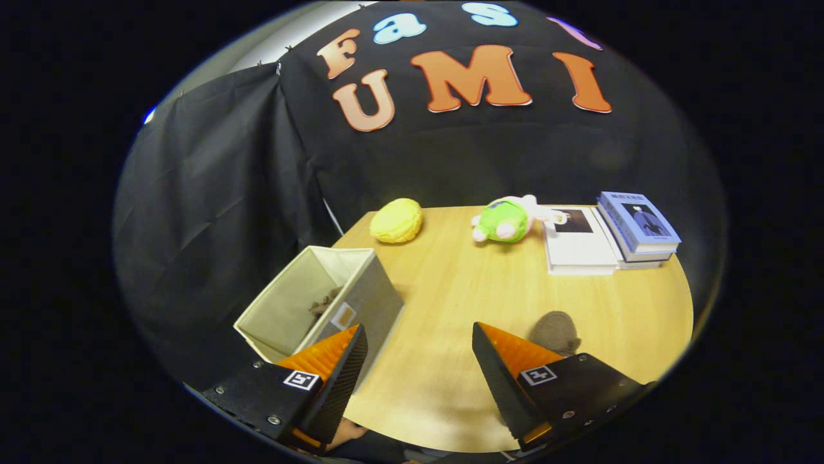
Q: Which half of the picture (left or right) would you mask so that the brown rounded shoe stays visible? Answer in JSON.
A: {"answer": "left"}
Q: Which has fewer pixel columns between it and the image's right edge: the brown rounded shoe or the yellow knitted ball? Answer in JSON.
A: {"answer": "the brown rounded shoe"}
Q: If someone denied that the yellow knitted ball is farther from the camera than the brown rounded shoe, would they be right or wrong? Answer in JSON.
A: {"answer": "wrong"}
Q: A caption banner slides in from one edge of the photo. From which edge, bottom or top, must it come to cover the brown rounded shoe before the green plush toy? Answer in JSON.
A: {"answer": "bottom"}
